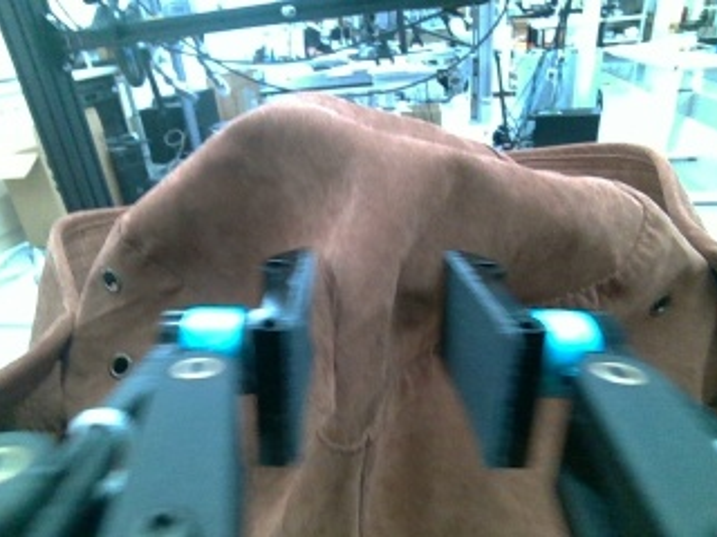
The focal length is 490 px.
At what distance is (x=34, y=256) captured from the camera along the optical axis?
8.445 ft

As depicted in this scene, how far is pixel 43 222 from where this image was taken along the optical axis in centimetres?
261.3

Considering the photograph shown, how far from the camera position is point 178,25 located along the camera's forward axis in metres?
0.891

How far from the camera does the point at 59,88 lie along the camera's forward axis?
0.980 meters

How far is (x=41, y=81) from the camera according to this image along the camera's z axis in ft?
3.144

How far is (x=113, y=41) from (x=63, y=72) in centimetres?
14.6

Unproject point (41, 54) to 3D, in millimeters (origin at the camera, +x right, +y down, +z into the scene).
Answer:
(-643, -434, 941)

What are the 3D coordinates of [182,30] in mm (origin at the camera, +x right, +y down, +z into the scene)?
(-332, -449, 892)

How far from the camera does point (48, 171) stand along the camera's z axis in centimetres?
247.8

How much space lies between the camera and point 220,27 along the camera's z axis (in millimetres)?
857

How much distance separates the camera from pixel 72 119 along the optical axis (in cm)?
101.6

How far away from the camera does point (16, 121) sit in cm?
269.7

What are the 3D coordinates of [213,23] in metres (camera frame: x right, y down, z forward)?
(-0.262, -0.443, 0.861)
